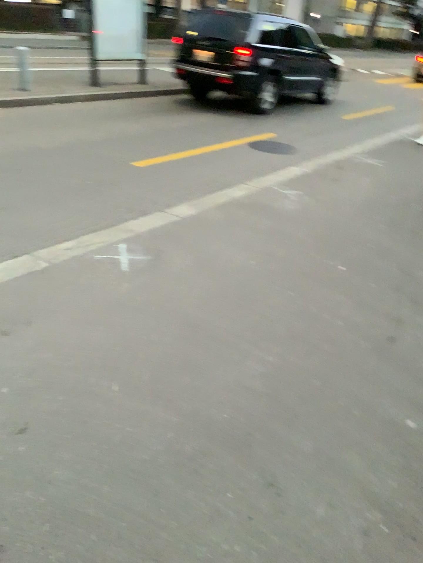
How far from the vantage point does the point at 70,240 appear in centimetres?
346

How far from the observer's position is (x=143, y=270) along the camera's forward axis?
297 centimetres

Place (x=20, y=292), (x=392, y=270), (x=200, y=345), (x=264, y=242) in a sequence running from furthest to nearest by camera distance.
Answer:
1. (x=264, y=242)
2. (x=392, y=270)
3. (x=20, y=292)
4. (x=200, y=345)

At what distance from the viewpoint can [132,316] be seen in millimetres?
2482

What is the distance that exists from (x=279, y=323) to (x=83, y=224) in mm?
2010

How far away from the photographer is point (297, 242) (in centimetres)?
355

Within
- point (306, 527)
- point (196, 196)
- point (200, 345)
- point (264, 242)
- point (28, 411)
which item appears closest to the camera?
point (306, 527)

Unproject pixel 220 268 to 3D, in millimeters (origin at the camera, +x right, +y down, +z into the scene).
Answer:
(64, -47, 3076)

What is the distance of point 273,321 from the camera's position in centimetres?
254

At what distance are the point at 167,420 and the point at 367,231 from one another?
2.74 metres

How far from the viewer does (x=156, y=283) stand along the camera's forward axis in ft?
9.28

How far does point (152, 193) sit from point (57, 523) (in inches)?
142

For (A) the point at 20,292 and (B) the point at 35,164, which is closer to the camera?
(A) the point at 20,292

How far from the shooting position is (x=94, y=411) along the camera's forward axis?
73.0 inches

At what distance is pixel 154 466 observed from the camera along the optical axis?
1.64 meters

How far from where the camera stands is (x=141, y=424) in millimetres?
1809

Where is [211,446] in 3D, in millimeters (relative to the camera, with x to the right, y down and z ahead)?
(3, 635, 1730)

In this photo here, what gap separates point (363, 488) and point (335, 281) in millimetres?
1585

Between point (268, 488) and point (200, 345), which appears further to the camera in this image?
point (200, 345)

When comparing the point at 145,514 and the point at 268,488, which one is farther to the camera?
the point at 268,488

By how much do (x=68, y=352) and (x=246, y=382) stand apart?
84 cm

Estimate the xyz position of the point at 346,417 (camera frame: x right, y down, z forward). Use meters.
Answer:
(0.55, 0.58, 1.90)

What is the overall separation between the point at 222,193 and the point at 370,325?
8.37 ft
